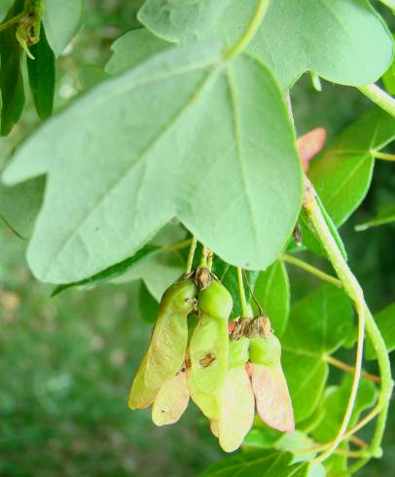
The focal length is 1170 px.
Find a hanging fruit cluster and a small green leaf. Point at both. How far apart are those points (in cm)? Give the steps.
Hanging fruit cluster: pixel (212, 364), depth ≈ 19.2 cm
Small green leaf: pixel (169, 158), depth ≈ 17.5 cm
Offset in the image plane ≈ 3.3 cm
Depth offset = 19.2 - 17.5 = 1.7 cm
Distance = √(offset in the image plane² + depth offset²) = √(3.3² + 1.7²) = 3.7 cm
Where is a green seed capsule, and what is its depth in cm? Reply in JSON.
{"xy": [164, 344], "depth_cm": 19.6}
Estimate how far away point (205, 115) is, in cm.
17.4
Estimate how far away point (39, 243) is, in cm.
17.4
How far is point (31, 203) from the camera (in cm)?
22.6
